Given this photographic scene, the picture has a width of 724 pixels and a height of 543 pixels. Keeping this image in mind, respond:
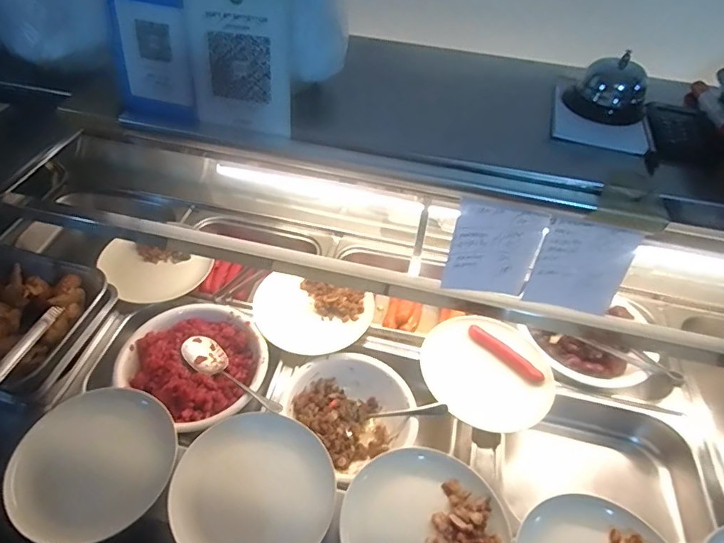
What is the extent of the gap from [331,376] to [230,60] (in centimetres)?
55.9

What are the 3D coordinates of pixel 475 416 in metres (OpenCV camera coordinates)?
(0.183, 0.235, 0.790)

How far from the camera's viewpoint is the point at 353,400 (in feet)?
2.735

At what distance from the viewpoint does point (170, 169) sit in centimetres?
117.2

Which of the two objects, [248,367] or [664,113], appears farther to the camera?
[248,367]

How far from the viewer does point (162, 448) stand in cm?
65.0

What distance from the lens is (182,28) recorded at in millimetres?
424

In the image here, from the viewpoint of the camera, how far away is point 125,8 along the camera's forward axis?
426 mm

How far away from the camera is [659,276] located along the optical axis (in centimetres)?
101.4

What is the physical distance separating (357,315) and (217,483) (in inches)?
14.65

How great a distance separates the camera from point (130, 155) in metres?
1.106

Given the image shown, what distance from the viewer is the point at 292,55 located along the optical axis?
0.435m

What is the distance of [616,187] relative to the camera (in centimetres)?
45.7

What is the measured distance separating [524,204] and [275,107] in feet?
0.843

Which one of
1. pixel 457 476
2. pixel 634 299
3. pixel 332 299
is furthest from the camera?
pixel 634 299

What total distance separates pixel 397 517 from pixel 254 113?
546 mm

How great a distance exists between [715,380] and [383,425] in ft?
2.228

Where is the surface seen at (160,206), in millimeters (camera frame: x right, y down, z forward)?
(-462, -149, 1065)

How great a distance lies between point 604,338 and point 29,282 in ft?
3.462

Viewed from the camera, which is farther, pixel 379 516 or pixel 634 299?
pixel 634 299

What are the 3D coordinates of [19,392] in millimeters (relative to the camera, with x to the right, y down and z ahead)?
(-522, 184, 695)

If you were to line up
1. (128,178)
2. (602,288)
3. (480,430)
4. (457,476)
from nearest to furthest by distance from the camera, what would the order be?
(602,288) < (457,476) < (480,430) < (128,178)

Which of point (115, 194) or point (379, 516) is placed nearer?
point (379, 516)
